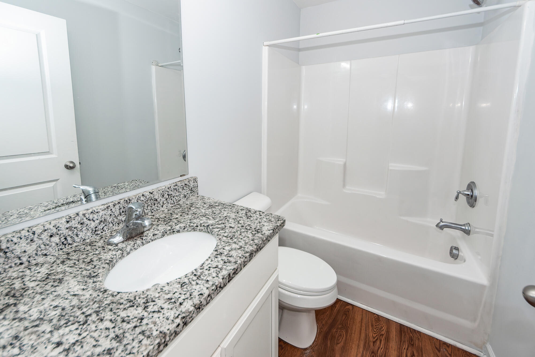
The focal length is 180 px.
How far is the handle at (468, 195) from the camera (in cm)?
126.2
